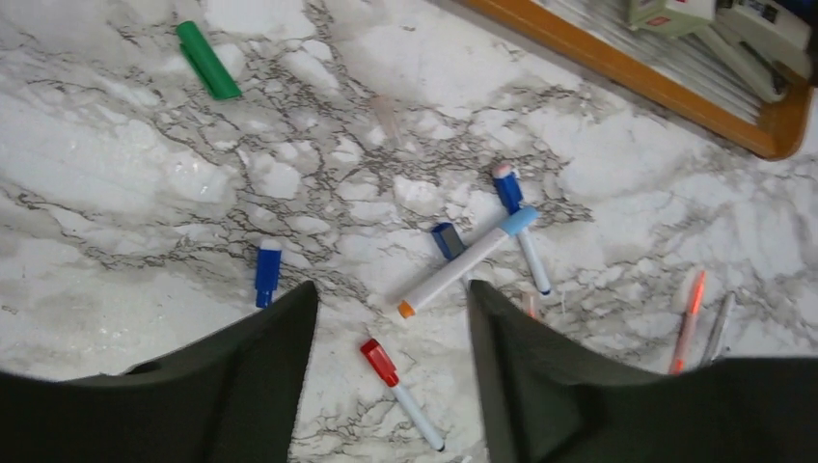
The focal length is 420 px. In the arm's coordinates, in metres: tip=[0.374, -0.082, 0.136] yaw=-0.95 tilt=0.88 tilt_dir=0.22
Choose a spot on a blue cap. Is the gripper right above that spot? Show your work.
Blue cap: pixel (506, 185)
Where the gripper would land: (314, 250)
Offset right in the image ≈ 0.134 m
Offset up in the image ≈ 0.041 m
Image right, in the arm's axes = (cos(yaw), sin(yaw)) = (cos(-0.95), sin(-0.95)) = (0.582, -0.813)
Image up, in the arm's axes = (-sin(yaw), cos(yaw)) = (0.813, 0.582)
Move = offset right × image right + offset up × image up = 0.134 × (0.582, -0.813) + 0.041 × (0.813, 0.582) = (0.111, -0.085) m
Goal = tip + move = (0.374, -0.082) + (0.111, -0.085) = (0.485, -0.167) m
Distance to move = √(0.111² + (-0.085)²) = 0.140 m
Lined up (within 0.02 m)? 0.140 ≥ 0.02, so no
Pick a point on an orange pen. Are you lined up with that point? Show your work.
Orange pen: pixel (689, 325)
Where the gripper would land: (314, 250)
Offset right in the image ≈ 0.372 m
Offset up in the image ≈ -0.097 m
Image right, in the arm's axes = (cos(yaw), sin(yaw)) = (cos(-0.95), sin(-0.95)) = (0.582, -0.813)
Image up, in the arm's axes = (-sin(yaw), cos(yaw)) = (0.813, 0.582)
Move = offset right × image right + offset up × image up = 0.372 × (0.582, -0.813) + (-0.097) × (0.813, 0.582) = (0.138, -0.359) m
Goal = tip + move = (0.374, -0.082) + (0.138, -0.359) = (0.512, -0.441) m
Distance to move = √(0.138² + (-0.359)²) = 0.385 m
Lined up (within 0.02 m)? 0.385 ≥ 0.02, so no
